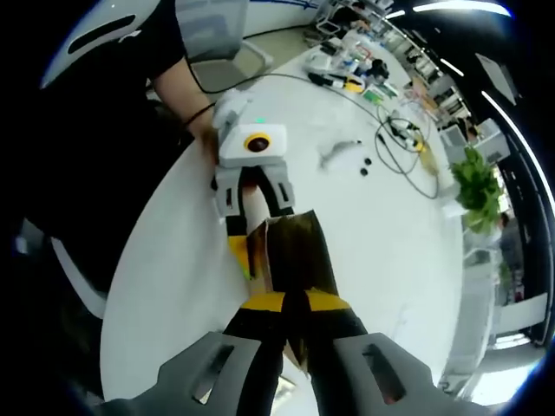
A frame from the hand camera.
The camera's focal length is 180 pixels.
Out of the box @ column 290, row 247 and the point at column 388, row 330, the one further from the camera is the point at column 388, row 330.
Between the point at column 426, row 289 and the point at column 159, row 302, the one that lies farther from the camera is the point at column 426, row 289.
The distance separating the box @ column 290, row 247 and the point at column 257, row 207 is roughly 18.2 cm.
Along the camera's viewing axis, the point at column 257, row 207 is 29.6 cm out.
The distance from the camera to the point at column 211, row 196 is 26.8 cm.
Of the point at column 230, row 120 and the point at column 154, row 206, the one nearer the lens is the point at column 230, row 120.
